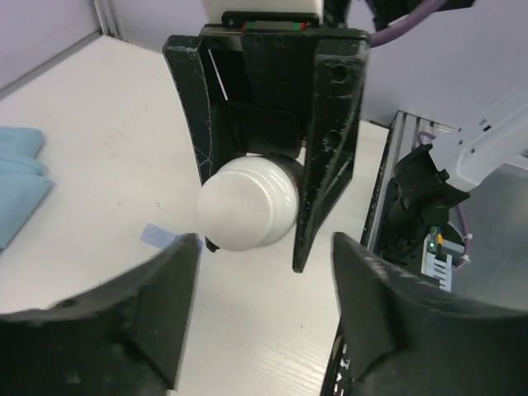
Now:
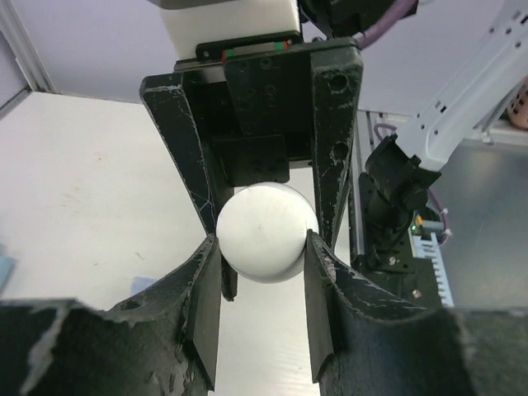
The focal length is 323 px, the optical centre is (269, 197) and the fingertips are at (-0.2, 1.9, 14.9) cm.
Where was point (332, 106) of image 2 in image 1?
[332, 94]
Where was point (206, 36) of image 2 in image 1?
[233, 5]
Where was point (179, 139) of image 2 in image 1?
[192, 97]
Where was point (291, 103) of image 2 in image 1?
[300, 86]
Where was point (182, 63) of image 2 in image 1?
[208, 27]
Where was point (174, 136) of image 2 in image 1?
[188, 94]
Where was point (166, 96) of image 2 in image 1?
[183, 57]
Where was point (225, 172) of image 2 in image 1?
[238, 136]
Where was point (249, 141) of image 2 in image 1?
[262, 113]
